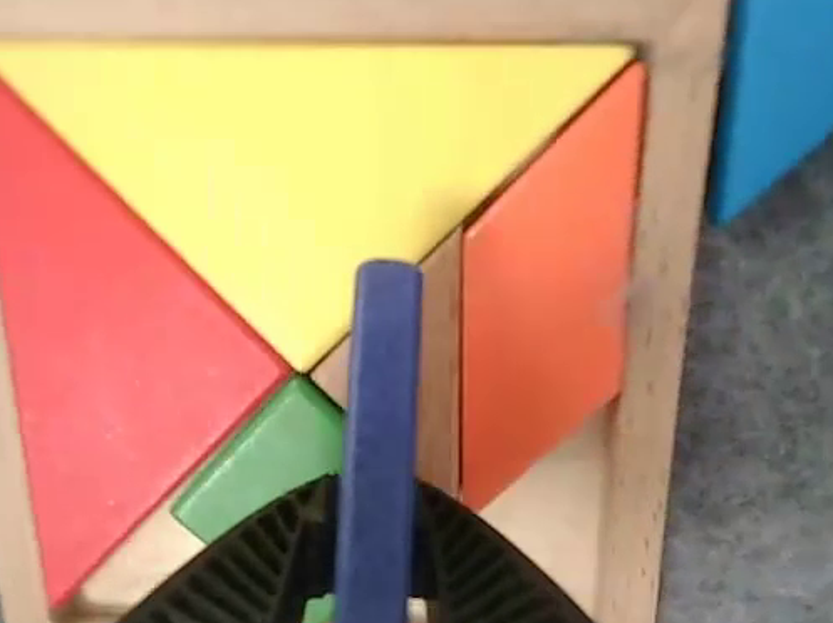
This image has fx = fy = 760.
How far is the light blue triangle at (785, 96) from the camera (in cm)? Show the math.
Actual size ~ 2.1 cm
Edges: (729, 31), (823, 140)
Size in the image = sqrt((823 - 729)**2 + (140 - 31)**2) = 144 px
Depth = focal length * actual size / size in the image = 760 * 2.1 / 144 = 11.1 cm
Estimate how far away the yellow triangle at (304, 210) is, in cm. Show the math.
Actual size ~ 5.1 cm
Edges: (304, 369), (306, 44)
Size in the image = sqrt((306 - 304)**2 + (369 - 44)**2) = 325 px
Depth = focal length * actual size / size in the image = 760 * 5.1 / 325 = 11.9 cm
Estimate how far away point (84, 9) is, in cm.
11.8
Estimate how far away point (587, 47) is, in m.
0.112
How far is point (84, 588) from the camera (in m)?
0.152
